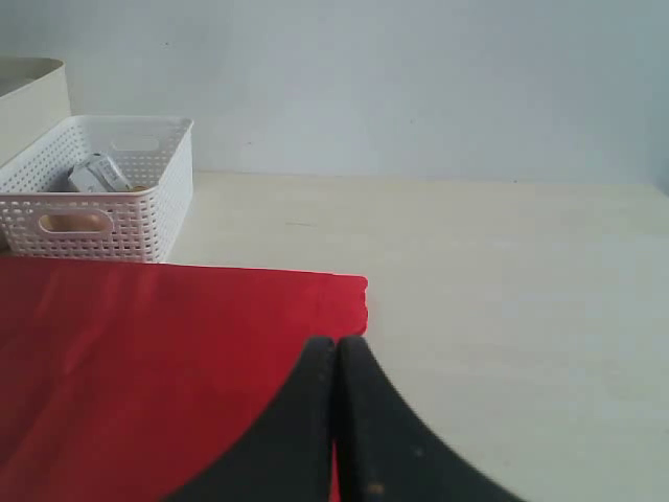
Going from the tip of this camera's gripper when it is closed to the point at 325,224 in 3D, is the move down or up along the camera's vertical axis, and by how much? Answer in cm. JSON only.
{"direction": "up", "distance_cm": 4.0}

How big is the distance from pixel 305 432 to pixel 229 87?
61.2 centimetres

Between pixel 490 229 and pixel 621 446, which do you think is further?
pixel 490 229

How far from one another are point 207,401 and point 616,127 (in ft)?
1.892

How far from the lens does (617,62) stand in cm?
59.8

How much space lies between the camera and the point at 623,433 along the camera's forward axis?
34.7cm

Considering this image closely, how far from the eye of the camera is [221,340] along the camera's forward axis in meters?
0.395

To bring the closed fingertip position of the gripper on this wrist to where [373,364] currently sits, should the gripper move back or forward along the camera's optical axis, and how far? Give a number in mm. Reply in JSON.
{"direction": "back", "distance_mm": 19}

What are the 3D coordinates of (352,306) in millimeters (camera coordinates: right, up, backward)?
(17, -65, -437)

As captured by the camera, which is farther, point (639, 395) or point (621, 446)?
point (639, 395)

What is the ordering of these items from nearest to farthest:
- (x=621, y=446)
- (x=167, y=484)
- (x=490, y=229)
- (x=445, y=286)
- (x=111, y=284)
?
(x=167, y=484) → (x=621, y=446) → (x=111, y=284) → (x=445, y=286) → (x=490, y=229)

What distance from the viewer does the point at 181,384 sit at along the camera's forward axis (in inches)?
14.04

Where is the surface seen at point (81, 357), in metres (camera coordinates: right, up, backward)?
(-0.183, -0.092, -0.377)

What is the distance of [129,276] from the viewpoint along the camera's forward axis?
0.454 metres

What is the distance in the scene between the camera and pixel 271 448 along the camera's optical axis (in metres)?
0.073

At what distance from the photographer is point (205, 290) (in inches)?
17.33

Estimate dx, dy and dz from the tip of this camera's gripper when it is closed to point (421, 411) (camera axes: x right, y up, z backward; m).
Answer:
(0.060, -0.091, -0.238)

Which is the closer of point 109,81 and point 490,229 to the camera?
point 490,229

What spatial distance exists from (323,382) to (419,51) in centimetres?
57.2

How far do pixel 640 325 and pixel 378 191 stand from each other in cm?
32.3

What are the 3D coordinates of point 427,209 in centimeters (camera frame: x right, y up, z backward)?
(11.3, 2.5, -61.9)

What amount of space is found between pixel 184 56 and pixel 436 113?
314mm

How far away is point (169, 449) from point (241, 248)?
0.806 feet

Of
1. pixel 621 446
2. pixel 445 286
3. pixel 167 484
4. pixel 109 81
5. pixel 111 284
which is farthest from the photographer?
pixel 109 81

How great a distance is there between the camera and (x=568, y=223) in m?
0.596

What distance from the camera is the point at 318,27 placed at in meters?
0.596

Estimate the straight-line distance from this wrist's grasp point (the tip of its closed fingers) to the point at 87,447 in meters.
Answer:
0.263
